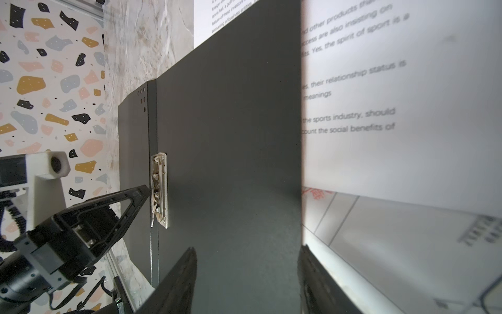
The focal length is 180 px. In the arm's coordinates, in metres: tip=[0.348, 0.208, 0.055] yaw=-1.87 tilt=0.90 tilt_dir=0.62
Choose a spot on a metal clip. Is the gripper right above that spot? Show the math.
Metal clip: at (159, 170)
Spot straight below the gripper: (281, 235)
Offset right in the image ≈ -0.203 m
Offset up in the image ≈ 0.034 m
Image right, in the arm's axes = (cos(yaw), sin(yaw)) = (cos(-1.87), sin(-1.87)) = (-0.295, -0.956)
Image up, in the arm's axes = (-sin(yaw), cos(yaw)) = (0.956, -0.295)
Move = offset right · image right + offset up · image up = -0.203 · (-0.295, -0.956) + 0.034 · (0.956, -0.295) = (0.092, 0.184) m
Target = tip + move = (0.348, 0.208) + (0.092, 0.184) = (0.440, 0.392) m
Length of the move = √(0.092² + 0.184²) = 0.206 m
Lined up (within 0.02 m)? 0.206 ≥ 0.02, so no
